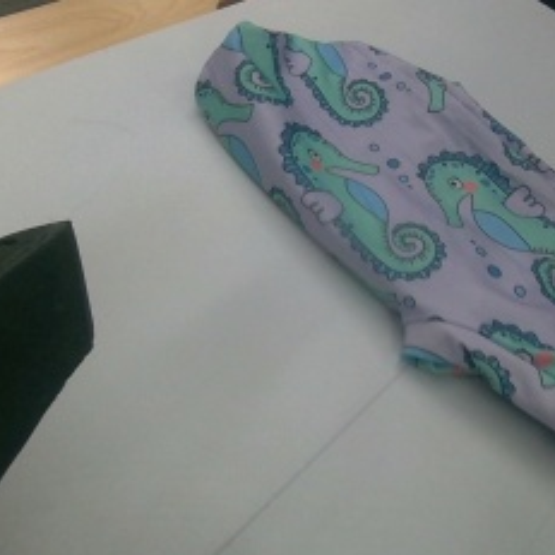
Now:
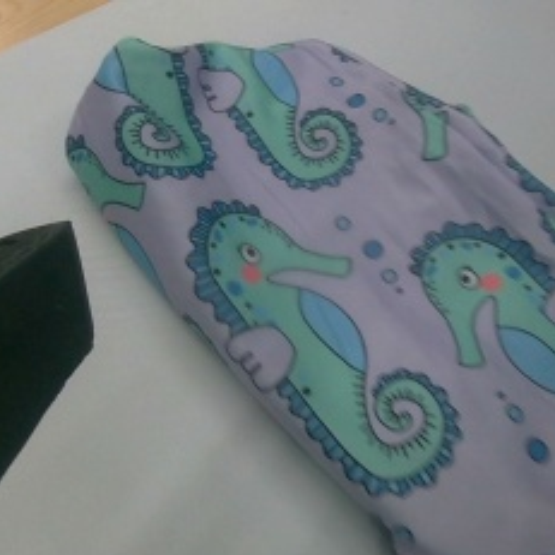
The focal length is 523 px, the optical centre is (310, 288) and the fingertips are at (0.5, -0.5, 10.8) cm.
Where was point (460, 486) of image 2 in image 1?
[444, 280]
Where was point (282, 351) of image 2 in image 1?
[336, 205]
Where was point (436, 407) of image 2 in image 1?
[431, 242]
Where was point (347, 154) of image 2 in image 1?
[378, 108]
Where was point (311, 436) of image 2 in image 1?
[353, 248]
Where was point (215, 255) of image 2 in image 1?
[295, 149]
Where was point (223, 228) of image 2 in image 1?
[299, 137]
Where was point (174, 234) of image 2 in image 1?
[270, 134]
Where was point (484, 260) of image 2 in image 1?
[466, 174]
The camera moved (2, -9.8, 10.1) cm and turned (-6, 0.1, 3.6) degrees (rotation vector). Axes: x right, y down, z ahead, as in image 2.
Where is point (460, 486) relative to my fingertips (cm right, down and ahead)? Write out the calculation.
In image 1: (444, 280)
Lens distortion: small
With the camera's turn undone = (444, 280) rotated by (6, -0.1, -3.6) degrees = (442, 217)
Parallax in y = 217 − 486 = -269 px
Pixels from centre = 217 − 288 = -71 px
Depth = (focal length × move down − pixels from centre × move ahead) / parallax = (523 × (-9.8) − (-71) × 10.1) / (-269) = (-5125.4 − (-717.1)) / (-269) = -4408.3 / (-269) = 16.4 cm
Right of the camera = (x − centre x) × depth / focal length = (460 − 310) × 16.4 / 523 = 4.7 cm
Down from the camera = (y − centre y) × depth / focal length = (486 − 288) × 16.4 / 523 = 6.2 cm
Offset = (right, down, depth) − fingertips = (4.7, 6.2, 16.4) − (0.5, -0.5, 10.8) = (4.2, 6.7, 5.6) cm
Would the fingertips close on that exact spot? no
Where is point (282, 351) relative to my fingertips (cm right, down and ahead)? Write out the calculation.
In image 1: (336, 205)
Lens distortion: small
With the camera's turn undone = (336, 205) rotated by (6, -0.1, -3.6) degrees = (329, 146)
Parallax in y = 146 − 351 = -205 px
Pixels from centre = 146 − 288 = -142 px
Depth = (focal length × move down − pixels from centre × move ahead) / parallax = (523 × (-9.8) − (-142) × 10.1) / (-205) = (-5125.4 − (-1434.2)) / (-205) = -3691.2 / (-205) = 18.0 cm
Right of the camera = (x − centre x) × depth / focal length = (282 − 310) × 18.0 / 523 = -1.0 cm
Down from the camera = (y − centre y) × depth / focal length = (351 − 288) × 18.0 / 523 = 2.2 cm
Offset = (right, down, depth) − fingertips = (-1.0, 2.2, 18.0) − (0.5, -0.5, 10.8) = (-1.5, 2.7, 7.2) cm
Would the fingertips close on that exact spot? no
